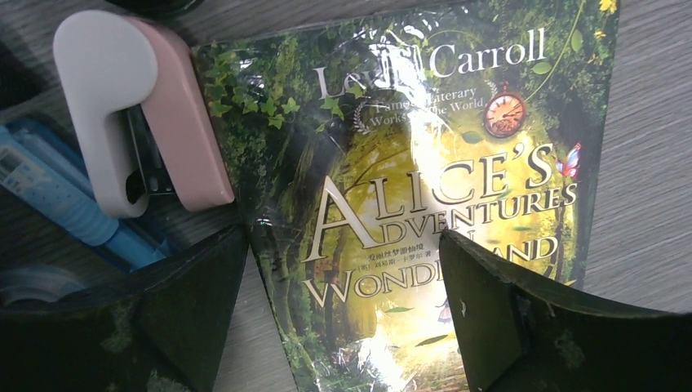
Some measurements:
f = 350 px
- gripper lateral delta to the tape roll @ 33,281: Left by 0.124m
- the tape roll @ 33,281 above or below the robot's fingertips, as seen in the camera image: Below
